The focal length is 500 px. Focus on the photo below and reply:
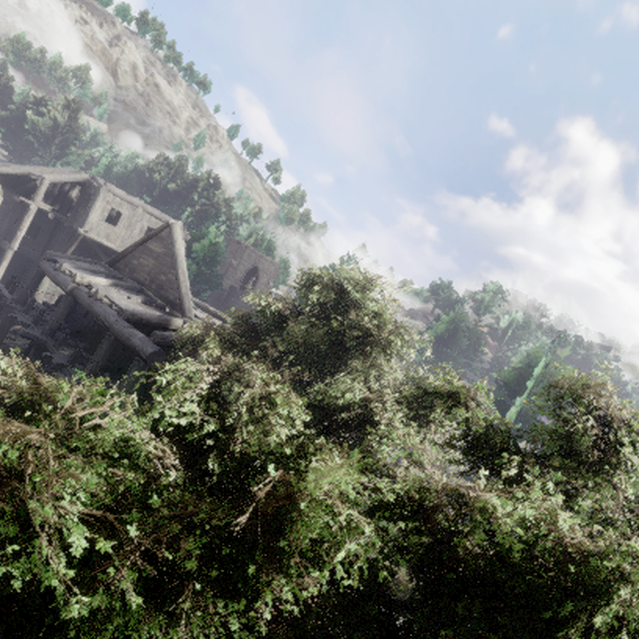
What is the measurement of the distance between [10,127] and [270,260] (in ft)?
126

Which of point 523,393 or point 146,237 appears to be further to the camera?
point 523,393

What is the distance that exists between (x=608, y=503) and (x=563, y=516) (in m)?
2.56

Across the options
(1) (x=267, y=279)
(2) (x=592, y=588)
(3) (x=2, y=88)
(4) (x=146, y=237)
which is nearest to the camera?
(2) (x=592, y=588)

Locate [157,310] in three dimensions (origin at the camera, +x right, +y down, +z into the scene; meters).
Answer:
(-5.98, -0.24, 18.63)

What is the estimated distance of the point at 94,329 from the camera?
71.0ft

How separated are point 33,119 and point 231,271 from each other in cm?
3298

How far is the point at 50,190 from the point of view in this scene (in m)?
35.9

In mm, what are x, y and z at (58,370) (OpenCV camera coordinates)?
(-9082, 1838, 17414)

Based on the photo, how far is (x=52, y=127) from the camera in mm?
64861

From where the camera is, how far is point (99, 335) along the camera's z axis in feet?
66.8

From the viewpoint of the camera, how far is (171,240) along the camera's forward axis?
20.7 m

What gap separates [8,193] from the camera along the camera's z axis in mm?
30515

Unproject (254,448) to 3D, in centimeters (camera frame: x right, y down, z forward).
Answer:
(-70, 141, 530)

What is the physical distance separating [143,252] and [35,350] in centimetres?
603

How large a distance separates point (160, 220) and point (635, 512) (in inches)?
1193

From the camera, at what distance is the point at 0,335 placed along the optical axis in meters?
22.2

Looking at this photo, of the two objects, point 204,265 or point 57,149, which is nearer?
point 204,265

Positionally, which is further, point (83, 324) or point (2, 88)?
point (2, 88)

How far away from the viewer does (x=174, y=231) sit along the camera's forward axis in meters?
20.9

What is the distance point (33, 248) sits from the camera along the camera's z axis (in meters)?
32.1

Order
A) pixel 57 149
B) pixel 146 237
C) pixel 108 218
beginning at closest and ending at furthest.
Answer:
pixel 146 237, pixel 108 218, pixel 57 149

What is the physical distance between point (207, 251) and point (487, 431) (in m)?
34.0
